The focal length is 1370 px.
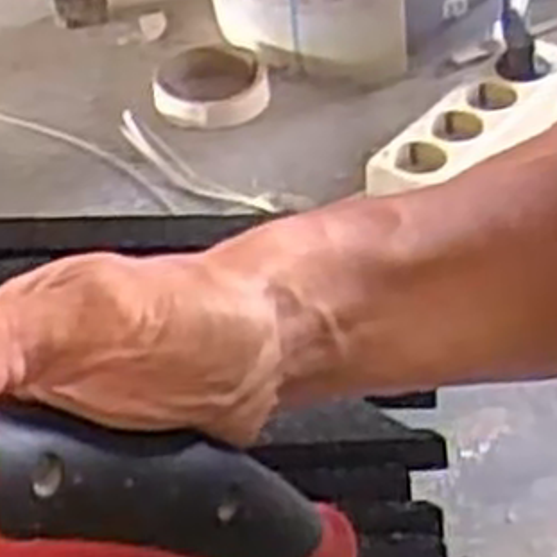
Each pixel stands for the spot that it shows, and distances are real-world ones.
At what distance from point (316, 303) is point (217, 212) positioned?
0.55m

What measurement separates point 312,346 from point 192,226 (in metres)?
0.52

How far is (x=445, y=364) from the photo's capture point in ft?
1.39

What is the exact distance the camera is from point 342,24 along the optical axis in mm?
1015

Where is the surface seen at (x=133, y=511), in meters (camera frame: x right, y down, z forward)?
(-0.037, 0.058, 0.349)

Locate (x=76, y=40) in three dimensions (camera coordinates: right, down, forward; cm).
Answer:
(-17.3, -20.3, 114.8)

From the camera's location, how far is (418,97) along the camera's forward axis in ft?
3.37

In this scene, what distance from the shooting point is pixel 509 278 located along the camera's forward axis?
1.410 feet

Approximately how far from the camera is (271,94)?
3.393 ft

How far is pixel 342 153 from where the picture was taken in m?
1.00

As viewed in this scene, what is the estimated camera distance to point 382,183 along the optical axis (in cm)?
91.5

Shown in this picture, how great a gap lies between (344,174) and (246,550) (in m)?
0.60

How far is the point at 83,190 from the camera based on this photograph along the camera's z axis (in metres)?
0.97

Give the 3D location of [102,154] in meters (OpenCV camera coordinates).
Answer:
(-0.130, -0.091, 1.010)

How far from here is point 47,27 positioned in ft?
3.82

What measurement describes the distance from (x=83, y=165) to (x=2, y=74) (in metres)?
0.17

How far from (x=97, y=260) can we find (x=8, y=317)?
0.04m
